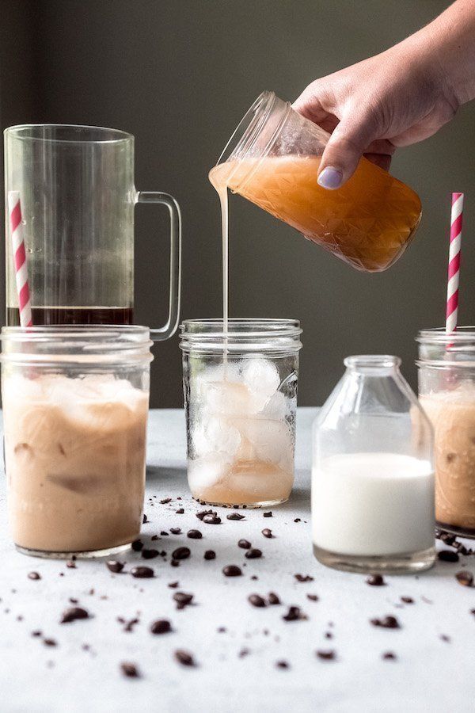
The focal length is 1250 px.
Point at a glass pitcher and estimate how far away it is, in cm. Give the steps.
Location: (77, 226)
Opposite edges: (52, 124), (103, 322)
Apparent size = sqrt((103 - 52)**2 + (322 - 124)**2) = 204 px
Physical size ~ 13.8 cm
Depth = focal length * physical size / apparent size = 1250 * 13.8 / 204 = 84.6 cm
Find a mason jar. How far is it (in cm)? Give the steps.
Location: (240, 409)
Opposite edges: (240, 319), (240, 506)
Apparent size = 506 - 319 = 187 px
Physical size ~ 12.5 cm
Depth = focal length * physical size / apparent size = 1250 * 12.5 / 187 = 83.6 cm
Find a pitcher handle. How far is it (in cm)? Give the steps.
Location: (173, 261)
Opposite edges: (165, 194), (172, 335)
Apparent size = sqrt((172 - 165)**2 + (335 - 194)**2) = 141 px
Physical size ~ 10.3 cm
Depth = focal length * physical size / apparent size = 1250 * 10.3 / 141 = 91.3 cm
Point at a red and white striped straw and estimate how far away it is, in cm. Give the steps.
Location: (454, 263)
Opposite edges: (449, 333), (457, 193)
Apparent size = sqrt((457 - 449)**2 + (333 - 193)**2) = 140 px
Physical size ~ 8.8 cm
Depth = focal length * physical size / apparent size = 1250 * 8.8 / 140 = 78.6 cm
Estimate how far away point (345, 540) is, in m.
0.700
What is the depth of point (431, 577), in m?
0.697
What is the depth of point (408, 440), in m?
0.712
